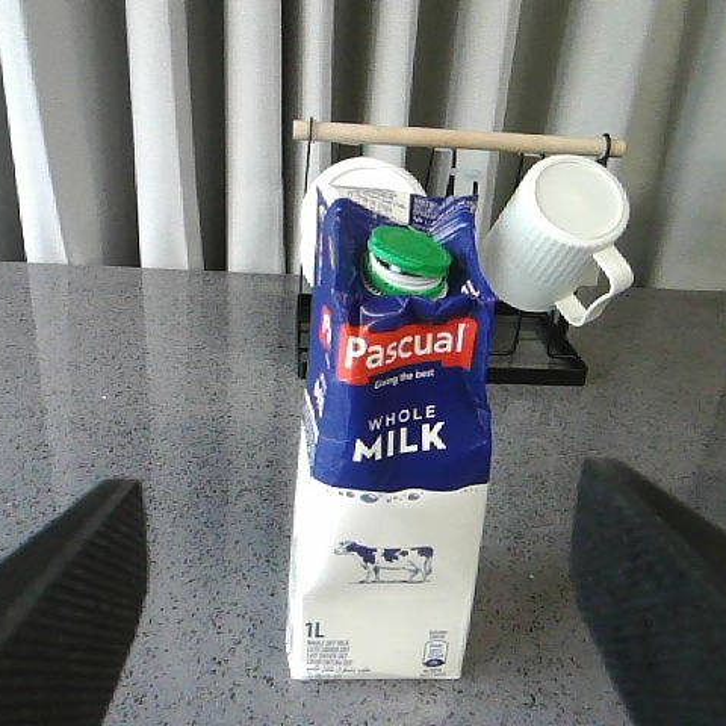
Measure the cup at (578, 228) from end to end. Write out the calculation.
Physical size ≈ 11.6 cm
Edges: (524, 310), (613, 177)
Apparent size = sqrt((613 - 524)^2 + (310 - 177)^2) = 160 px
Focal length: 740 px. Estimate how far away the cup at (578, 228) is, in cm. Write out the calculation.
Distance from the camera = focal length * physical size / apparent size = 740 * 11.6 / 160 = 53.6 cm
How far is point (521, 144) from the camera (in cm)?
54.9
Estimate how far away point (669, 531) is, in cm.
8.5
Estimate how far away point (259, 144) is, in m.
0.683
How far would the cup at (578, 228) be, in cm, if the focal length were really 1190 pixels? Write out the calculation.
Distance from the camera = focal length * physical size / apparent size = 1190 * 11.6 / 160 = 86.3 cm
